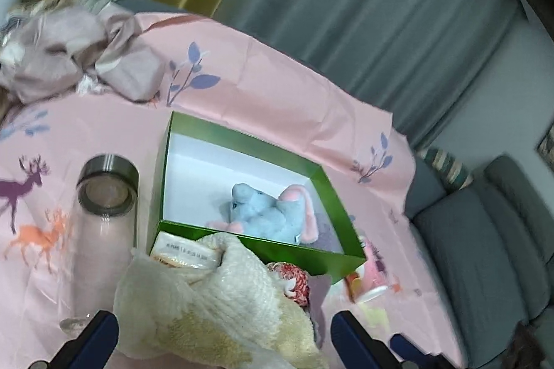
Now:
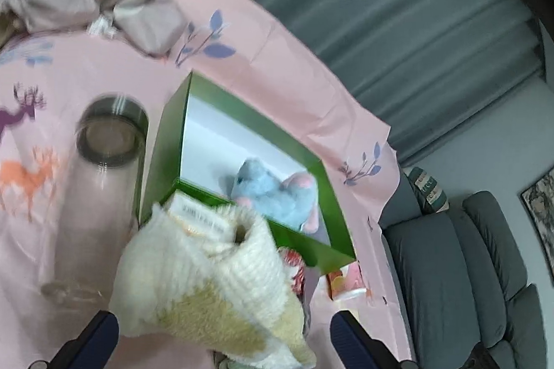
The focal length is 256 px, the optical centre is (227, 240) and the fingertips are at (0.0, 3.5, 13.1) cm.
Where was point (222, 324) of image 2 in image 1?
[208, 341]
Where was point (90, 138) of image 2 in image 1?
[90, 194]
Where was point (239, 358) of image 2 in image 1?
out of view
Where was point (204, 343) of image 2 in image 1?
[198, 360]
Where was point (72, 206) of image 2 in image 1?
[82, 254]
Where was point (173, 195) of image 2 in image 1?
[158, 235]
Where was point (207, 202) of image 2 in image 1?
[194, 234]
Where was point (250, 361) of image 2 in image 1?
out of view
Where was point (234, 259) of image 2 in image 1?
[211, 283]
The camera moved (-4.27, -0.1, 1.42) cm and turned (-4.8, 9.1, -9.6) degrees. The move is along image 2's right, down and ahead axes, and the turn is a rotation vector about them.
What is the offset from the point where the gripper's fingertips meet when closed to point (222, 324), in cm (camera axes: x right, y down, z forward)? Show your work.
In image 1: (208, 341)
Lens distortion: small
Without the rotation = (208, 341) rotated by (4.8, -9.1, 9.6) degrees = (153, 312)
Parallax in x = 153 - 222 = -69 px
Pixels from centre = 153 - 227 = -74 px
Depth = (focal length × move right - pixels from centre × move ahead) / parallax = (256 × (-4.27) - (-74) × 1.42) / (-69) = (-1093.12 - (-105.08)) / (-69) = -988.04 / (-69) = 14.3 cm
Right of the camera ≈ -0.3 cm
Down from the camera ≈ 4.9 cm
From the fingertips = (right, down, depth) - fingertips = (-0.3, 4.9, 14.3) - (0.0, 3.5, 13.1) = (-0.3, 1.4, 1.2) cm
Between the fingers? maybe
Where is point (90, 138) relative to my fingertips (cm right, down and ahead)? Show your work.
In image 1: (90, 194)
Lens distortion: large, but it mostly cancels out here
Without the rotation = (90, 194) rotated by (4.8, -9.1, 9.6) degrees = (42, 136)
Parallax in x = 42 - 90 = -48 px
Pixels from centre = 42 - 227 = -185 px
Depth = (focal length × move right - pixels from centre × move ahead) / parallax = (256 × (-4.27) - (-185) × 1.42) / (-48) = (-1093.12 - (-262.7)) / (-48) = -830.42 / (-48) = 17.3 cm
Right of the camera ≈ -11.1 cm
Down from the camera ≈ -8.2 cm
From the fingertips = (right, down, depth) - fingertips = (-11.1, -8.2, 17.3) - (0.0, 3.5, 13.1) = (-11.1, -11.7, 4.2) cm
Between the fingers? no
